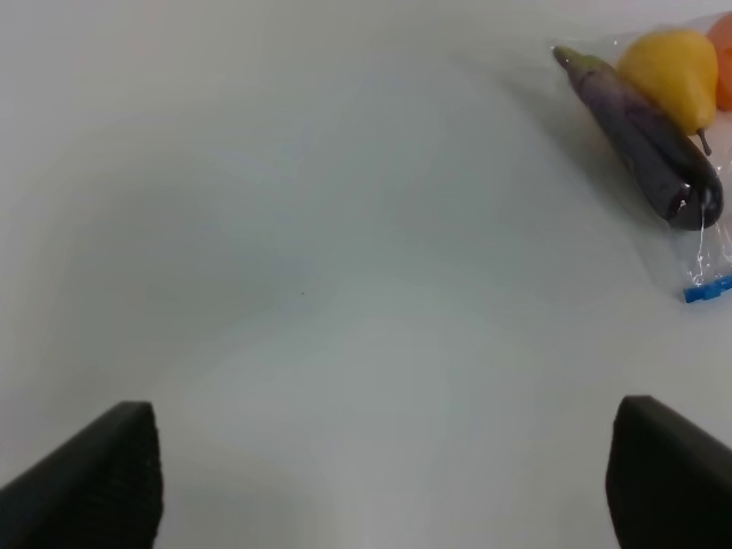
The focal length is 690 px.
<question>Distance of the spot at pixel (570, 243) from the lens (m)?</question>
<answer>Around 0.41 m</answer>
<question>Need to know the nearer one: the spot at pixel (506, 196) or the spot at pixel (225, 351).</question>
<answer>The spot at pixel (225, 351)</answer>
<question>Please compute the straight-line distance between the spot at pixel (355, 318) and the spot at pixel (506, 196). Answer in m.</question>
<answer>Around 0.13 m</answer>
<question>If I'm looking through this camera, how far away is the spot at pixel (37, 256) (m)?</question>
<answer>Around 0.38 m</answer>
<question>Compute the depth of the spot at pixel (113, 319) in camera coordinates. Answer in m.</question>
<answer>Around 0.37 m</answer>
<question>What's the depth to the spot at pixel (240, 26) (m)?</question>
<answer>Around 0.48 m</answer>
